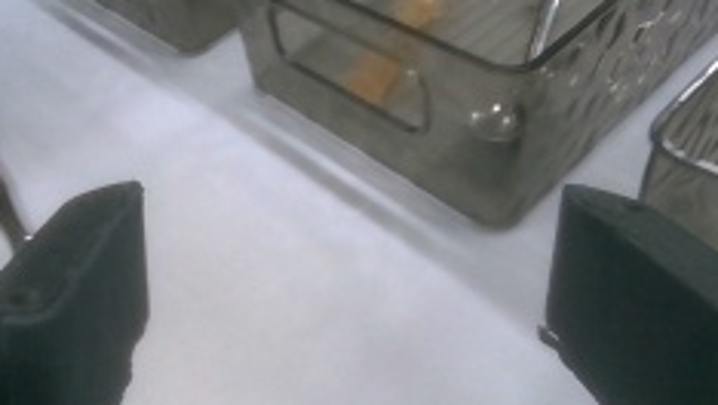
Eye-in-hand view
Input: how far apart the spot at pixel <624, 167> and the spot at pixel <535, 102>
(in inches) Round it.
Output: They're about 3 in apart.
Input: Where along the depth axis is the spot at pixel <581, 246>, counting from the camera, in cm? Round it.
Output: Estimated at 10 cm.
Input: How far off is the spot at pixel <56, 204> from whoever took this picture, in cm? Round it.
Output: Somewhere near 28 cm.
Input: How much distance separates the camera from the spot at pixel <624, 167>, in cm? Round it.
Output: Roughly 27 cm.
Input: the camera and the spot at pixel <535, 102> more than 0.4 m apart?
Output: no
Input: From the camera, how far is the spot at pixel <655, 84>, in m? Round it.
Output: The depth is 0.29 m.
